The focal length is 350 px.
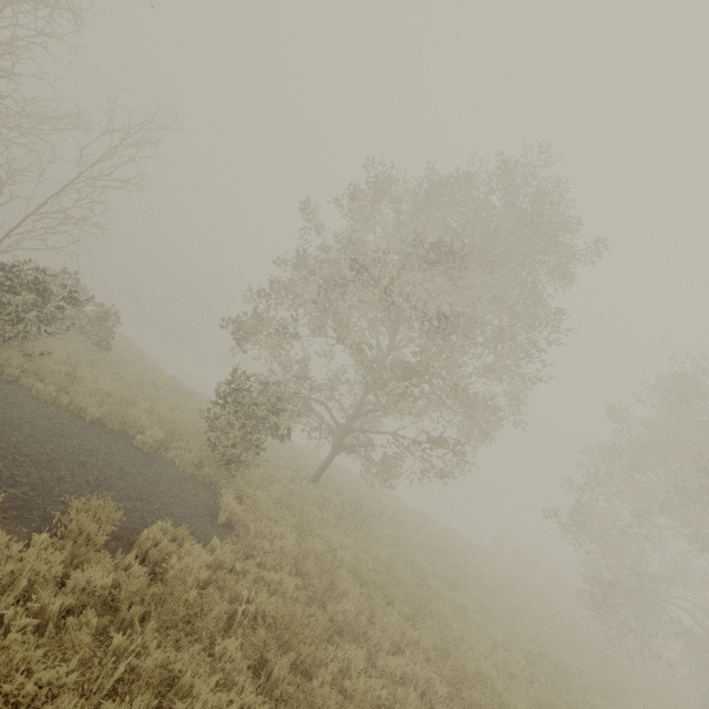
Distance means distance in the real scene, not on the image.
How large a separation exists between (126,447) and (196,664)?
651cm

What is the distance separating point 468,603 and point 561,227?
1346 centimetres

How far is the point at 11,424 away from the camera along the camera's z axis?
698 centimetres

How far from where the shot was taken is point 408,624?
748cm

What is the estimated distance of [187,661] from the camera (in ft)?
12.9

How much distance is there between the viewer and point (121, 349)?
18797 mm

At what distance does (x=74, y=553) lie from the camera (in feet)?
14.5

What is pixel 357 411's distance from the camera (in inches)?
595

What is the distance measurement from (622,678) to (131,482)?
17.1m

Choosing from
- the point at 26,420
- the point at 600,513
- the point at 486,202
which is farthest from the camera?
the point at 600,513

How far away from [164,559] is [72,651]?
7.61 feet

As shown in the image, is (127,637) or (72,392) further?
(72,392)

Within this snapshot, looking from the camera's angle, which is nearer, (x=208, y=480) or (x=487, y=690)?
(x=487, y=690)

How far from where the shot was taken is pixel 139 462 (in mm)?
8578

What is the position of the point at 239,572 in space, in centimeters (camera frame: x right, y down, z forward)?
(-204, 387, 630)

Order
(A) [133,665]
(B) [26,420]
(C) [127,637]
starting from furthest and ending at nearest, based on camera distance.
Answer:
(B) [26,420], (C) [127,637], (A) [133,665]

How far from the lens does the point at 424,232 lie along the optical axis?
10023mm

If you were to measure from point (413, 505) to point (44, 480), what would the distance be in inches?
1255

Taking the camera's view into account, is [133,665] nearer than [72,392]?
Yes

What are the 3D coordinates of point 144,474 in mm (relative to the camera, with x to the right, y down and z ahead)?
(-4816, 2758, 8133)

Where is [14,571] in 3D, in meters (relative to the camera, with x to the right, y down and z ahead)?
(-3.42, 2.18, 3.57)
